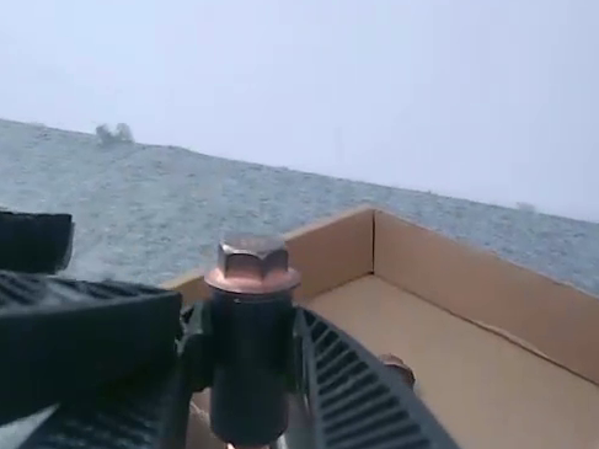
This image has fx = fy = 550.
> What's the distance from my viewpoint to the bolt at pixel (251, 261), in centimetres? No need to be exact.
12 cm.
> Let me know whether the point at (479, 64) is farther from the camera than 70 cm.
No.
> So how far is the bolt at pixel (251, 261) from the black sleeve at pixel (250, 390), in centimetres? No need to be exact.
3 cm.
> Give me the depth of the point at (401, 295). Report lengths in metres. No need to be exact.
0.30 m.
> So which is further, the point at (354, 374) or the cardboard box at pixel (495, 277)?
The cardboard box at pixel (495, 277).
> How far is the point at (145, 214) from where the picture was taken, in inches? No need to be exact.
16 in.
